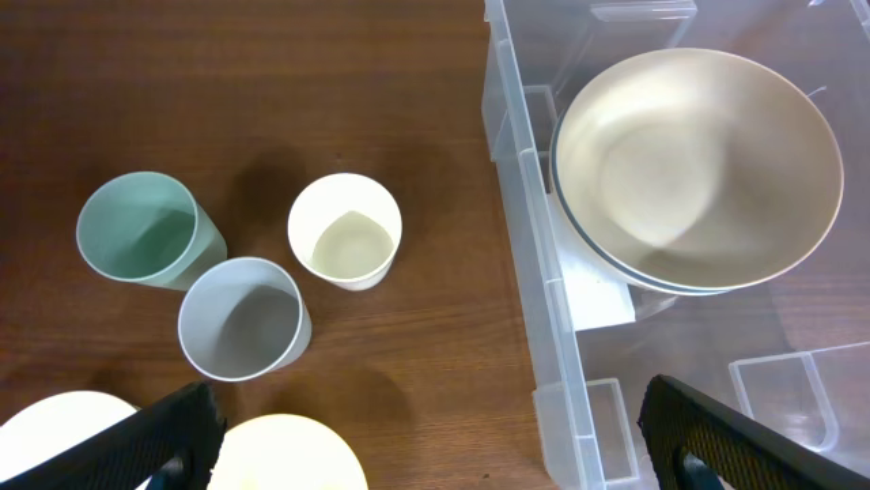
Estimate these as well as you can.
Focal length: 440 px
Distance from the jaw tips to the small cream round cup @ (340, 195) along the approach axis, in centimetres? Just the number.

24.0

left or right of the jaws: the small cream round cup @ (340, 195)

left

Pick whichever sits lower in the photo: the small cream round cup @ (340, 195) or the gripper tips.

the gripper tips

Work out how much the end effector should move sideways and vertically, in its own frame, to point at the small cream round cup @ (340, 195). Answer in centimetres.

left 7.2, down 3.8

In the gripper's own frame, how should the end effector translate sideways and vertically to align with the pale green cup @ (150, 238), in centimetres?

left 22.9, down 7.6

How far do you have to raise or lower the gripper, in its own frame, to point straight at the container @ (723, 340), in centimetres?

down 16.8

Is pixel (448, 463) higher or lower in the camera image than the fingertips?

lower

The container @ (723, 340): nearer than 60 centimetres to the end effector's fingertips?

yes

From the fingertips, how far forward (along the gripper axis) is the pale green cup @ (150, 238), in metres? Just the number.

0.244

